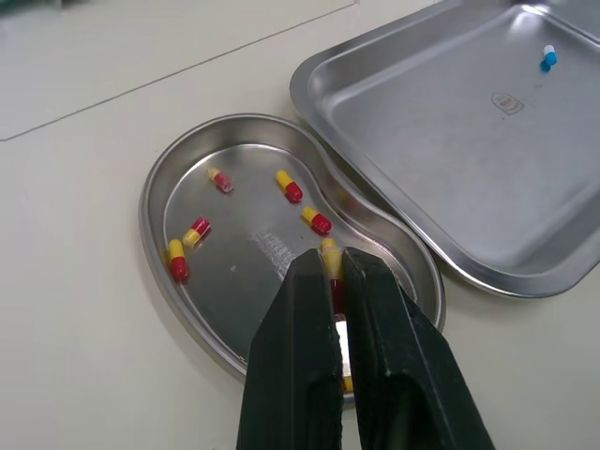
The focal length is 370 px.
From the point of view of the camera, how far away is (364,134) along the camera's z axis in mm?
258

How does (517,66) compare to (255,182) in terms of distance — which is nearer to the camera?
(255,182)

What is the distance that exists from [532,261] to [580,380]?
61 millimetres

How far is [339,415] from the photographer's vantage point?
0.061m

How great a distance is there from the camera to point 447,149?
254mm

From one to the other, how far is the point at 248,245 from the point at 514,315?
0.491ft

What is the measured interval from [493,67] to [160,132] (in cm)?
26.9

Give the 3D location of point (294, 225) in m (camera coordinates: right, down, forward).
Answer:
(-0.004, 0.000, 0.220)

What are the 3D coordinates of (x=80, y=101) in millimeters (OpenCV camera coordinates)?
(-165, -92, 272)

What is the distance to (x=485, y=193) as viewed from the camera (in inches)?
9.27

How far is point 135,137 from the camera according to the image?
0.253 meters

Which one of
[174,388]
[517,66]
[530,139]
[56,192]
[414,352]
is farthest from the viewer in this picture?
[517,66]

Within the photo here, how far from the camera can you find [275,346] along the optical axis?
0.211 feet

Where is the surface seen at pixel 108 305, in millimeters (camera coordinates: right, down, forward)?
(-100, 42, 190)

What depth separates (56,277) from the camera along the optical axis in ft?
0.645

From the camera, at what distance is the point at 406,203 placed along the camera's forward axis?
0.201 meters

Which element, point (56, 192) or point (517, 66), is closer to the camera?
point (56, 192)

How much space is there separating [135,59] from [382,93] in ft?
0.656

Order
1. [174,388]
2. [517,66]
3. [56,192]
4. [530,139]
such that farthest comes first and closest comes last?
[517,66]
[530,139]
[56,192]
[174,388]

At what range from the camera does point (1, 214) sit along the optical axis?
217mm

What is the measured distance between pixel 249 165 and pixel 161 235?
7.0 centimetres

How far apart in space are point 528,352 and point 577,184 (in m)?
0.126
